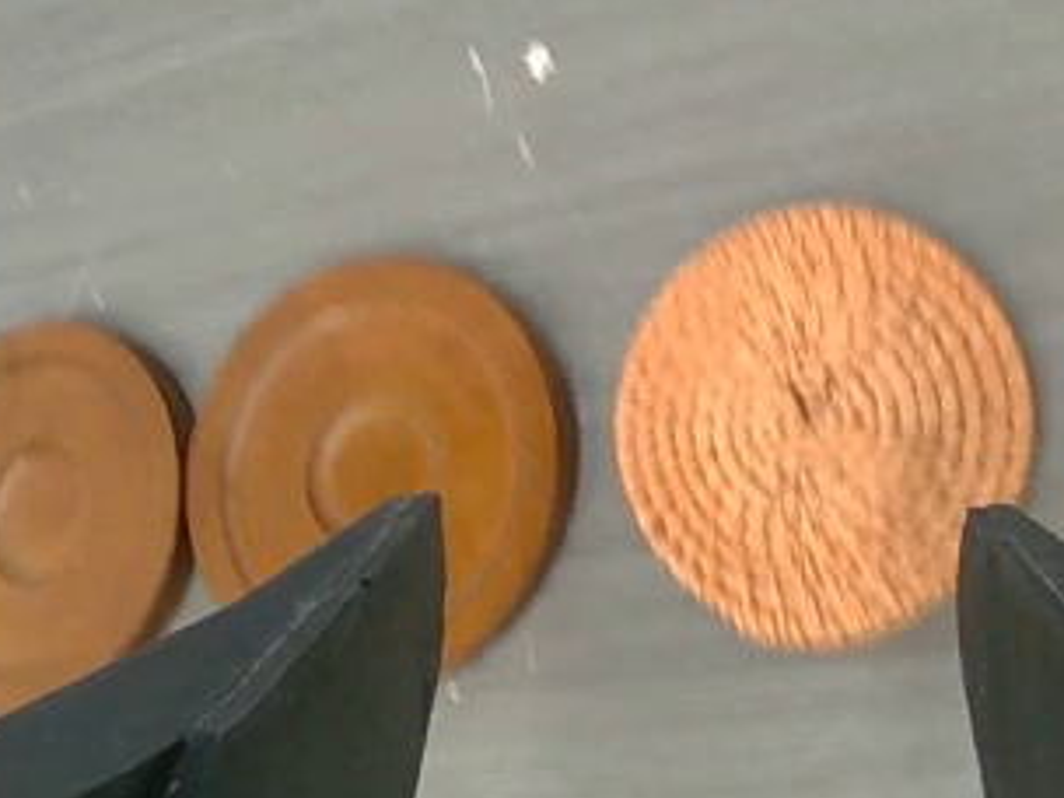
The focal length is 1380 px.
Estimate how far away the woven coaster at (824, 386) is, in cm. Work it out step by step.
Real span: about 9.5 cm
Edge pixels: (694, 589), (947, 249)
Span in pixels = sqrt((947 - 694)^2 + (589 - 249)^2) = 424 px
Depth = focal length * real span / span in pixels = 1380 * 9.5 / 424 = 30.9 cm
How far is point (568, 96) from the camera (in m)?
0.355
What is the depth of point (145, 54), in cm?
41.3
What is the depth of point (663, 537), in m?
0.318
